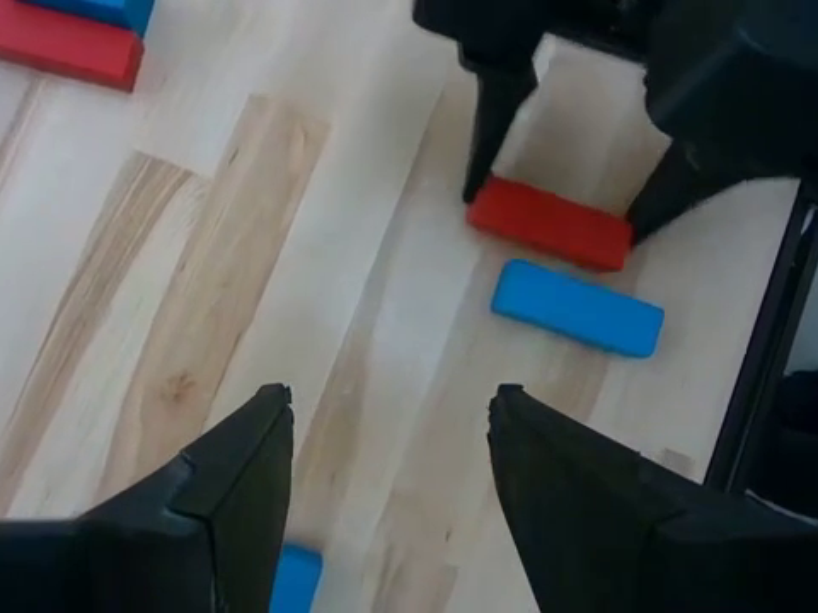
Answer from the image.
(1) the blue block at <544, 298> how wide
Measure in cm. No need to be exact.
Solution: 3 cm
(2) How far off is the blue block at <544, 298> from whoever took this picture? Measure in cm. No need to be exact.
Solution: 25 cm
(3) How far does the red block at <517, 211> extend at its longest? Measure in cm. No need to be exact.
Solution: 8 cm
